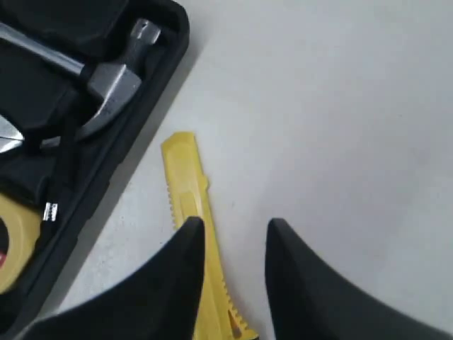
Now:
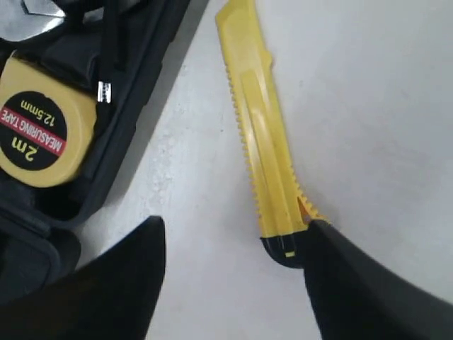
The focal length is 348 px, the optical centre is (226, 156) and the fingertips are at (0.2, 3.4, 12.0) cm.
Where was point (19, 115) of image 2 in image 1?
out of view
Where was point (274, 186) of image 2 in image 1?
[206, 300]
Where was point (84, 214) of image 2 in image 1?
[17, 325]
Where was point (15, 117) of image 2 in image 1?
out of view
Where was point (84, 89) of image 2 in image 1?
[32, 206]
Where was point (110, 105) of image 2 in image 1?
[55, 222]
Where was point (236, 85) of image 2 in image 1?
[176, 203]
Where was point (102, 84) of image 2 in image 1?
[49, 205]
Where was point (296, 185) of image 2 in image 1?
[227, 299]
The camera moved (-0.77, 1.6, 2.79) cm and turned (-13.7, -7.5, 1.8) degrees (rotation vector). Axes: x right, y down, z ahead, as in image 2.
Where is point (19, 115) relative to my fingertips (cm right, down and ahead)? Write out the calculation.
In image 1: out of view, so can't triangulate
Estimated depth ~ 18.2 cm
Right of the camera = (x - centre x) * depth / focal length = (19 - 226) * 18.2 / 348 = -10.8 cm
Down from the camera = (y - centre y) * depth / focal length = (115 - 156) * 18.2 / 348 = -2.1 cm
From the fingertips = (right, down, depth) - fingertips = (-10.8, -2.1, 18.2) - (0.2, 3.4, 12.0) = (-11.0, -5.5, 6.2) cm
If I closed now, would that point be between the fingertips? no
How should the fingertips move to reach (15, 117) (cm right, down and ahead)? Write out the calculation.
In image 1: out of view, so can't triangulate
Estimated depth ~ 18.3 cm
Right of the camera ~ -10.9 cm
Down from the camera ~ -2.0 cm
From the fingertips = (right, down, depth) - fingertips = (-10.9, -2.0, 18.3) - (0.2, 3.4, 12.0) = (-11.1, -5.4, 6.3) cm
If I closed now, would that point be between the fingertips? no
